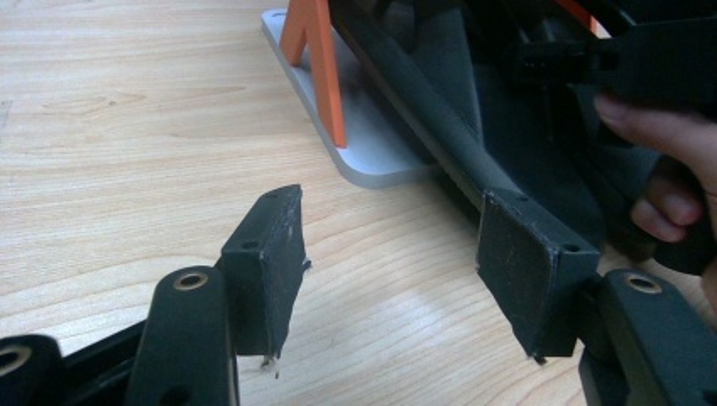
Distance of the spot at column 195, row 73 from the lens? Measure in centimetres. Use a full sentence.
Answer: The distance between the lens and the spot at column 195, row 73 is 30.0 centimeters.
Is the gap between the camera and the base plate near column 372, row 153 smaller than 18 centimeters? Reply YES or NO. It may not be in the frame, in which case answer "skip".
Answer: NO.
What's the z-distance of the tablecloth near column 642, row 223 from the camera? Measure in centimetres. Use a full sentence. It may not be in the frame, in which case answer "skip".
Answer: skip
Depth of the spot at column 332, row 110 from the viewer? Measure in centimetres. Use a full sentence.
Answer: From the look of it, the spot at column 332, row 110 is 23.8 centimeters from the camera.
